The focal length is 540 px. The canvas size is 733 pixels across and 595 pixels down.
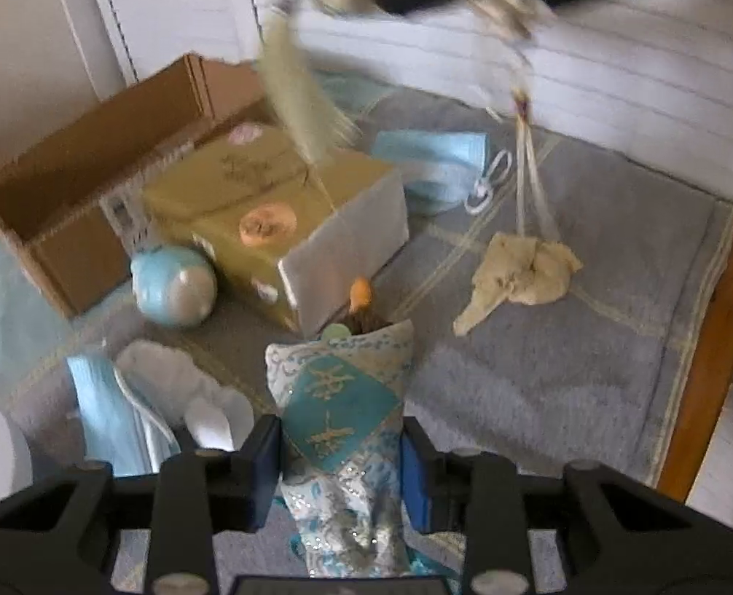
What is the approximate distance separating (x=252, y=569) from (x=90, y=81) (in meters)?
1.022

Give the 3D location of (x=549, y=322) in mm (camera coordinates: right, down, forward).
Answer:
(98, 14, 280)

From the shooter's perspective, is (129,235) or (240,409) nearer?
(240,409)

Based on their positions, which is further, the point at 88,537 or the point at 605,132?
the point at 605,132

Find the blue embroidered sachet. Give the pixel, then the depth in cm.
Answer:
[339,393], 14.0 cm

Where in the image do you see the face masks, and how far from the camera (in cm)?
(434, 167), 33.3 cm

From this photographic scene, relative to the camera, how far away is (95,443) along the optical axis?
20.7cm

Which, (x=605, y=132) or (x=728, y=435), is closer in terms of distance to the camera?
(x=728, y=435)

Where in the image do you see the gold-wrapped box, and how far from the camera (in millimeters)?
[274,218], 270 millimeters

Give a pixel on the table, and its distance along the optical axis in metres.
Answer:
(704, 334), 0.258 metres

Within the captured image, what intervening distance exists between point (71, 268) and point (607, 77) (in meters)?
0.396

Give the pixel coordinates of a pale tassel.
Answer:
(299, 94)

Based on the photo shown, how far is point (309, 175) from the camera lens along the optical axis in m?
0.290

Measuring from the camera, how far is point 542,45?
37.3cm

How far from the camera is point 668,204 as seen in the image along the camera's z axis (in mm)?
328

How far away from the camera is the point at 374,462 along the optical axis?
0.134m

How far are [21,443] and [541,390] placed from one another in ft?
0.790

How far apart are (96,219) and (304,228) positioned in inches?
5.60

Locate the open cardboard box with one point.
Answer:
(84,203)

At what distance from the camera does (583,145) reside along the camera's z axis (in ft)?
1.270

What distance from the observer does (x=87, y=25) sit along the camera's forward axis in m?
0.837

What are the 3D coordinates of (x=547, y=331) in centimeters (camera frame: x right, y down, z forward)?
(9.6, 1.8, 27.7)

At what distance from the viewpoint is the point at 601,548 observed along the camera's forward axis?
0.214 feet
